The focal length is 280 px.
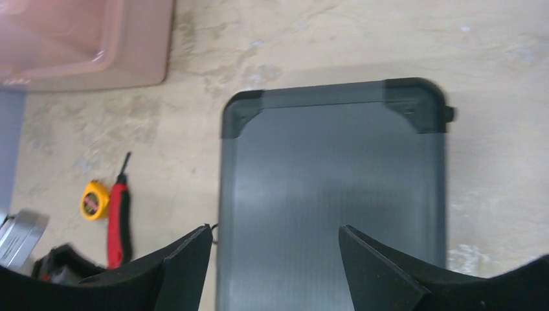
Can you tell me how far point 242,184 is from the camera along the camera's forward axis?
283 millimetres

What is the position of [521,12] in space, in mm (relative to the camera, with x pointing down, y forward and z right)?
(-152, 288, 251)

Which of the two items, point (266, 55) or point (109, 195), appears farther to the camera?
point (109, 195)

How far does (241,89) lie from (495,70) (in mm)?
306

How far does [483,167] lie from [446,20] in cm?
16.9

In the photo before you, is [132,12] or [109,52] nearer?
[109,52]

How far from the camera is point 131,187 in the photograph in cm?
47.5

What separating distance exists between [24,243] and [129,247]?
0.232 meters

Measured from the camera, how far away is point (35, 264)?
277 millimetres

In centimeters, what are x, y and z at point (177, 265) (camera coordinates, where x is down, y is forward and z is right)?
(3.5, 9.2, -3.3)

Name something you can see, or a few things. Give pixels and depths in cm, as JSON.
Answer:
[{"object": "red knife", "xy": [118, 223], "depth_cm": 45.3}, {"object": "little yellow tape measure", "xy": [94, 199], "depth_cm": 47.6}]

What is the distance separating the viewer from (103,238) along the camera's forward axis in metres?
0.490

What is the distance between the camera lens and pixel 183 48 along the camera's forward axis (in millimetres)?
454

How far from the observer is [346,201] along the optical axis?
0.245 metres

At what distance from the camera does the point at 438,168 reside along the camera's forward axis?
223 mm

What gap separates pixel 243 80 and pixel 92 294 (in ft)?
1.259

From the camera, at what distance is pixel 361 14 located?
0.350 metres

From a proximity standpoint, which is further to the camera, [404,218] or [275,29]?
[275,29]
